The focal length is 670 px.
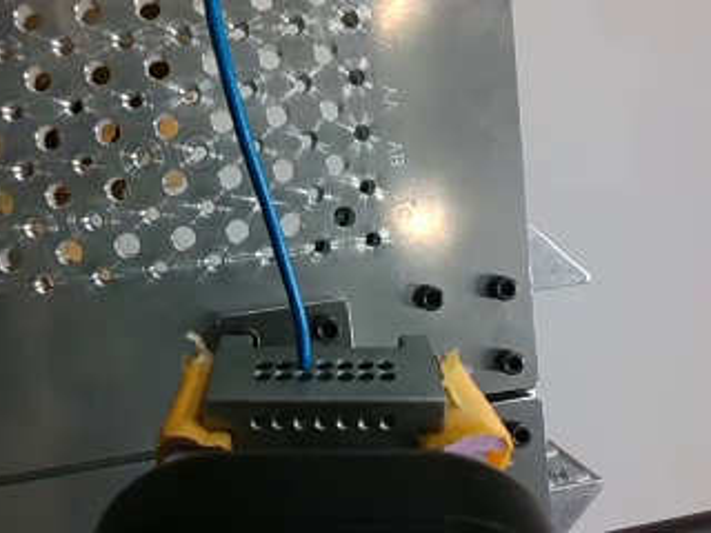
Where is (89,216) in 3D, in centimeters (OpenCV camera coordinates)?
(-9.4, -1.8, 23.3)

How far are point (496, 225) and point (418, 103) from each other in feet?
0.183

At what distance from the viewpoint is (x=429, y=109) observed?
25.4 cm

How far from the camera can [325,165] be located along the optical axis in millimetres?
248

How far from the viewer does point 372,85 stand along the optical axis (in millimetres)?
249

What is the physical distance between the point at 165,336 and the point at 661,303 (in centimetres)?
22.9

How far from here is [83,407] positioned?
239 millimetres

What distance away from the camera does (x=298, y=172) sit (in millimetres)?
246

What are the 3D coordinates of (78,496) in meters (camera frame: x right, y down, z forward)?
(-0.103, 0.085, 0.242)

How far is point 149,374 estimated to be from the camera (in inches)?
9.55

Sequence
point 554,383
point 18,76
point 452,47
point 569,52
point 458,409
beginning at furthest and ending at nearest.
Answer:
point 554,383 > point 569,52 > point 452,47 > point 18,76 > point 458,409

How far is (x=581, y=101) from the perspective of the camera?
0.993ft

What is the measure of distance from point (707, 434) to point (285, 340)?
227mm

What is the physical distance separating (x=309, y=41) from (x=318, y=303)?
0.312 feet

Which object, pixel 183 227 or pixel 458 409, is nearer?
pixel 458 409

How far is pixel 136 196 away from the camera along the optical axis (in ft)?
0.773

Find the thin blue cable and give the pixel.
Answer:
(278,236)

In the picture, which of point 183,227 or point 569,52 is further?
point 569,52
